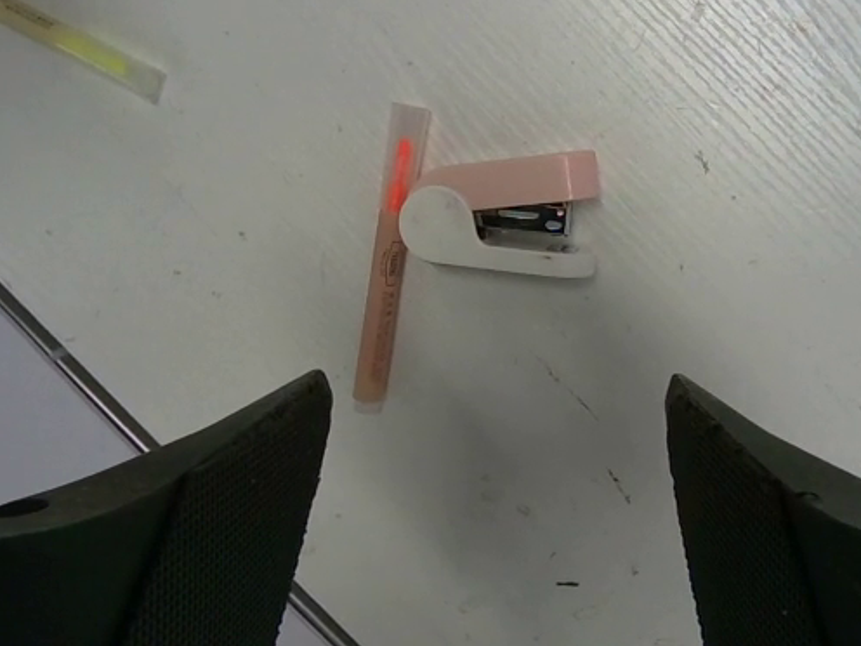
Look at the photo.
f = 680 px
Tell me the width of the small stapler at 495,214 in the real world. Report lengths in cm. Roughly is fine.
Roughly 4 centimeters.

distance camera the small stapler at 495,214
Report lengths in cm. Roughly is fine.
Somewhere near 23 centimeters.

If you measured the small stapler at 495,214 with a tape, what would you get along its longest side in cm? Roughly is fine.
Estimated 6 centimeters.

